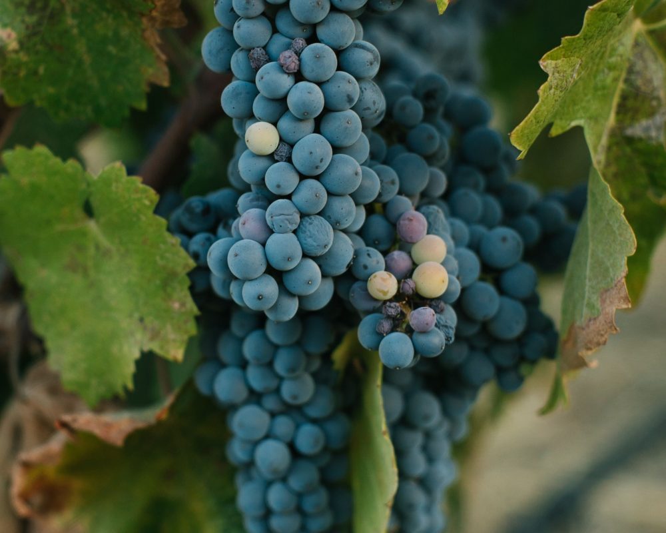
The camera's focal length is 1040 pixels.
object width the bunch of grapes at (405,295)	4.0 cm
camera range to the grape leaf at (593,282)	41.7 cm
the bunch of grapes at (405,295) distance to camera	39.7 cm
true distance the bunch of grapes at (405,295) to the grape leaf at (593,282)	8.0 cm
